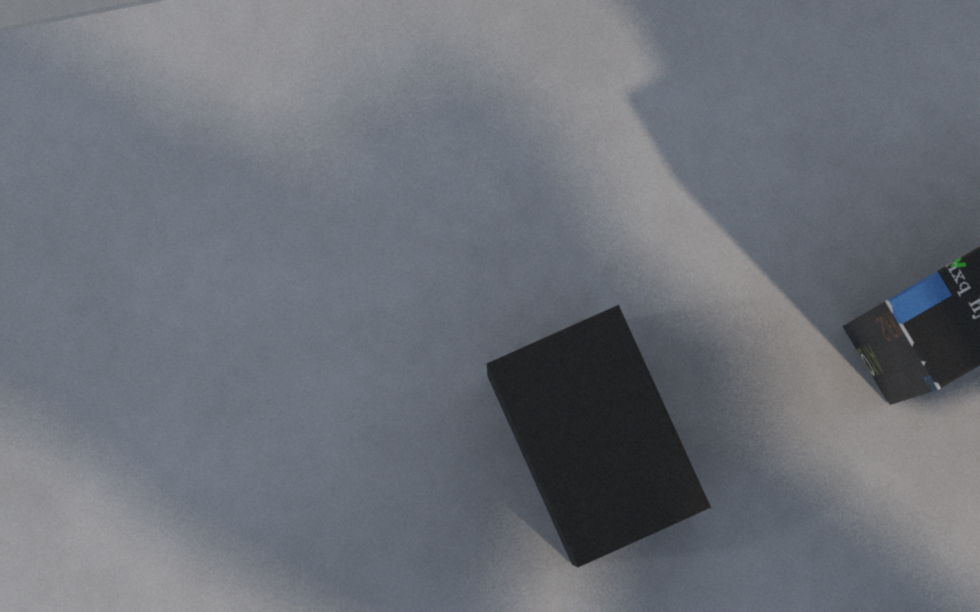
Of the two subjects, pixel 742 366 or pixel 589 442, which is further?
pixel 742 366

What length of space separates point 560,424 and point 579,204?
3.44 inches

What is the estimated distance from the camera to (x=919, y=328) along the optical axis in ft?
1.935

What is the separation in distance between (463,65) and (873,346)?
0.500 feet

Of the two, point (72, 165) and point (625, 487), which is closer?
point (625, 487)

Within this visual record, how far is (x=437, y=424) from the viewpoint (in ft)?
2.174

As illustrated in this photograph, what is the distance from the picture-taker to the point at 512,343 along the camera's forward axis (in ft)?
2.182

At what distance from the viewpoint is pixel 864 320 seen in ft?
2.069

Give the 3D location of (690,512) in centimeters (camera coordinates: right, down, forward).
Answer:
(5.6, 5.8, 60.8)

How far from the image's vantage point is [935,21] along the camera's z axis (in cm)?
67.5

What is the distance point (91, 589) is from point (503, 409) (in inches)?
5.35

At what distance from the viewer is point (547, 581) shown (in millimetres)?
658

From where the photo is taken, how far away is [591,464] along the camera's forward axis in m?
0.610

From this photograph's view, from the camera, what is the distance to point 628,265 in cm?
66.7

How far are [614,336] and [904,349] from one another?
0.263 ft

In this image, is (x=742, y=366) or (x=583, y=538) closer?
(x=583, y=538)

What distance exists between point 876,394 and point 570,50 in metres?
0.141

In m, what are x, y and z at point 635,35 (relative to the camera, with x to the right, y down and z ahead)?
(0.045, -0.084, 0.675)

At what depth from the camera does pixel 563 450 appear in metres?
0.610

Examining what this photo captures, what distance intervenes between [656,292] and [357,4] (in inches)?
5.06

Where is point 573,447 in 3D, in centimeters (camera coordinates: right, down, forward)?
(2.3, 4.0, 61.0)
